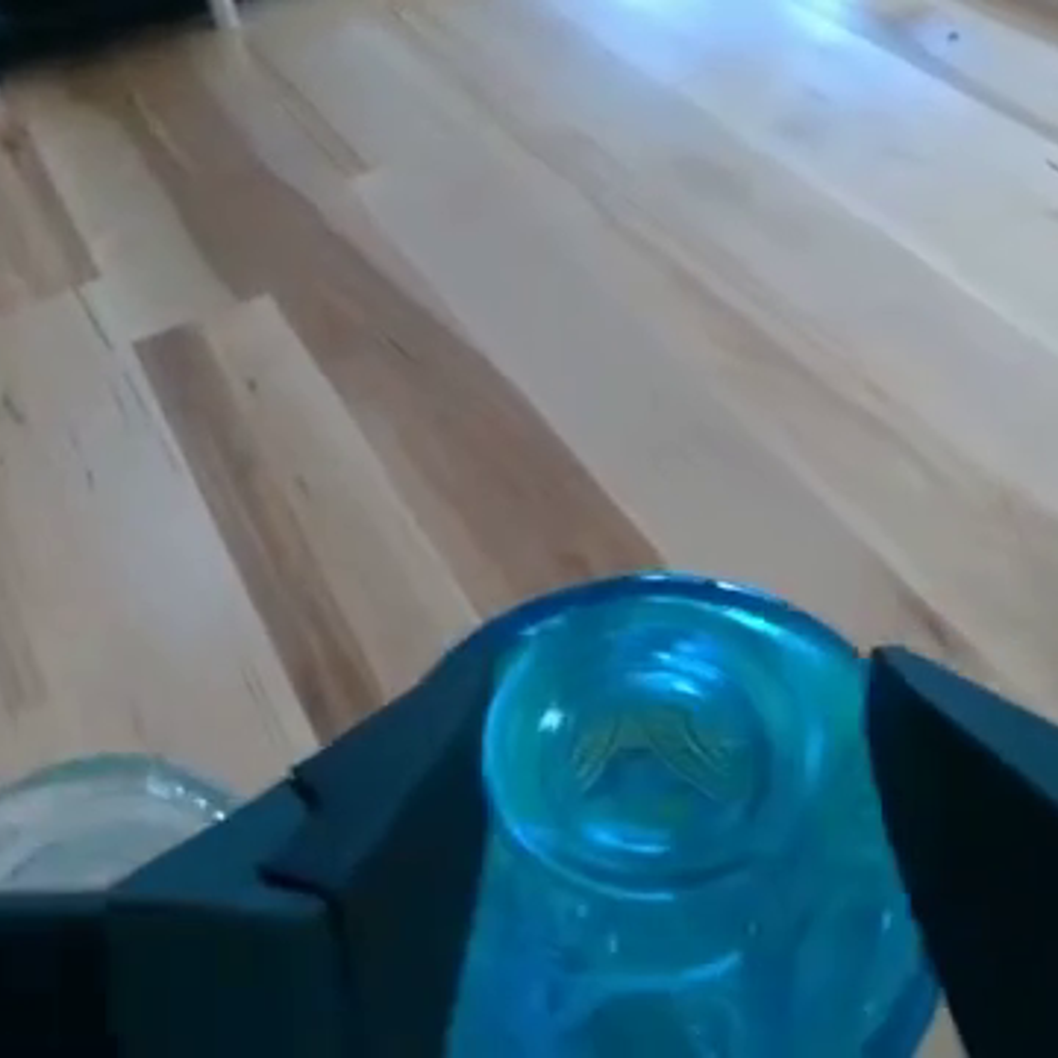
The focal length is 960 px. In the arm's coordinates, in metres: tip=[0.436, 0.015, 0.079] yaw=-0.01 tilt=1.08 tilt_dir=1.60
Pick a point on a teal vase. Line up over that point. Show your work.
Teal vase: pixel (671, 771)
Spot straight below the gripper: (687, 693)
Error right in the picture ≈ -0.002 m
Error up in the picture ≈ -0.009 m
Picture right, in the arm's axes = (cos(yaw), sin(yaw)) = (cos(-0.01), sin(-0.01)) = (1.000, -0.010)
Picture up, in the arm's axes = (-sin(yaw), cos(yaw)) = (0.010, 1.000)
Move = error right × picture right + error up × picture up = -0.002 × (1.000, -0.010) + (-0.009) × (0.010, 1.000) = (-0.002, -0.009) m
Target = tip + move = (0.436, 0.015) + (-0.002, -0.009) = (0.434, 0.006) m
Distance to move = √((-0.002)² + (-0.009)²) = 0.009 m
Lined up already (within 0.02 m)? 0.009 < 0.02, so yes
